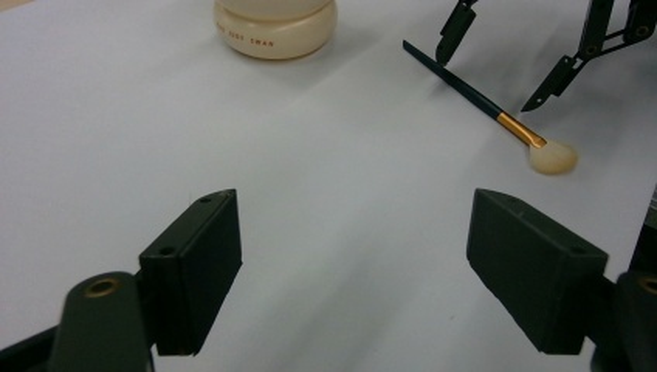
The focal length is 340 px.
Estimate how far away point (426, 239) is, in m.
0.186
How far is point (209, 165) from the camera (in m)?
0.210
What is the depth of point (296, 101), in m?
0.248
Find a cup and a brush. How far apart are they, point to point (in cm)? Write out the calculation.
Cup: at (276, 30), depth ≈ 24.9 cm
Brush: at (479, 106), depth ≈ 24.9 cm
Difference in the image plane ≈ 16.1 cm
Depth difference = 24.9 − 24.9 = 0.0 cm
Distance = √(difference in the image plane² + depth difference²) = √(16.1² + 0.0²) = 16.1 cm
